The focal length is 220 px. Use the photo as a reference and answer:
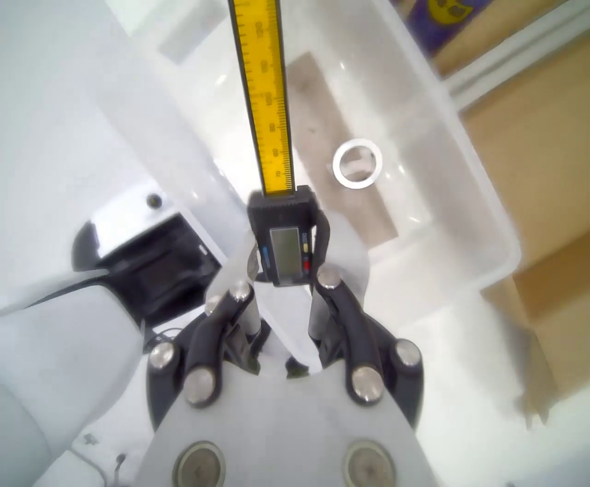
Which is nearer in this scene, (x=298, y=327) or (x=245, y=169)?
(x=298, y=327)

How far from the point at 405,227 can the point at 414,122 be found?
118mm

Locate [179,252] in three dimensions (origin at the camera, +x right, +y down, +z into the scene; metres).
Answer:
(-0.382, 0.063, 0.798)

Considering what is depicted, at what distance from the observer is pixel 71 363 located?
27.8 cm

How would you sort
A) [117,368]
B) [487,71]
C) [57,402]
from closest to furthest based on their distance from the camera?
1. [487,71]
2. [57,402]
3. [117,368]

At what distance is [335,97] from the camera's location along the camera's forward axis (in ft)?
0.727

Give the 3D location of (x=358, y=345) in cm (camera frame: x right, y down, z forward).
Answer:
(2.2, 3.3, 6.5)

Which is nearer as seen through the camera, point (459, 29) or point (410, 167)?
point (459, 29)

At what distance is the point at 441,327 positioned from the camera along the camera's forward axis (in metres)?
0.278

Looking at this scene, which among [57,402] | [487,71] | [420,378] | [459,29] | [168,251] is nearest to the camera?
[420,378]

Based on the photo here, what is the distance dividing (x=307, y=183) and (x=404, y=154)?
105 mm

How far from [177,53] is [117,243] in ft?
2.545

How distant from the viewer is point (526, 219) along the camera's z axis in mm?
228

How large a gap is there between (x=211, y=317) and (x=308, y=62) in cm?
24.9

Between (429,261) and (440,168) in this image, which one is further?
(429,261)

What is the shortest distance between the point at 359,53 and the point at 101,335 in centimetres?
50.4

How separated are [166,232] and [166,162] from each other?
2.177 ft

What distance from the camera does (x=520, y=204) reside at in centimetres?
22.4

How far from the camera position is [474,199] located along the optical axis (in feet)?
0.499

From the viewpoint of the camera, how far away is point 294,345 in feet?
0.657

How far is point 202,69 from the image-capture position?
0.761 ft

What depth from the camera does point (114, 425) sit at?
156.1 cm

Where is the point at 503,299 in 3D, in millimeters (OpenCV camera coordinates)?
(221, 66, 208)
